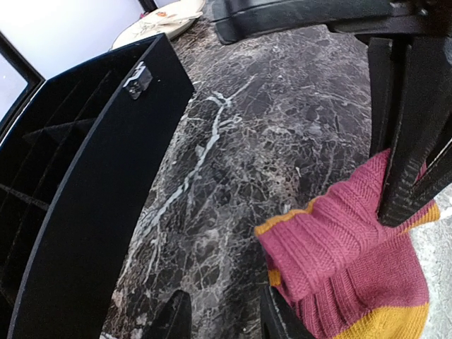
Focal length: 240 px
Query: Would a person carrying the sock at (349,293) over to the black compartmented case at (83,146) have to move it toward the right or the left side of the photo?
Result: Left
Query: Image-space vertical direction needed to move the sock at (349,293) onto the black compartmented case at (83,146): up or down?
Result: Up
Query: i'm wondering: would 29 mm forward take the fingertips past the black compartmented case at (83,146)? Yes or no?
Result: No
